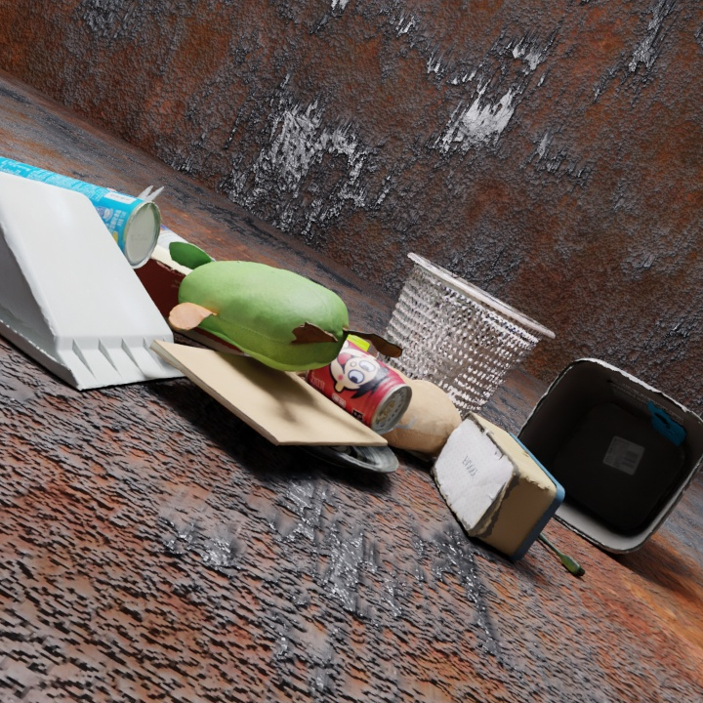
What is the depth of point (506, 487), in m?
0.86
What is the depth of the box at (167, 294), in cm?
99.1
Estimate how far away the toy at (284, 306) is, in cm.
86.3
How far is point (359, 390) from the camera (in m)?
0.88
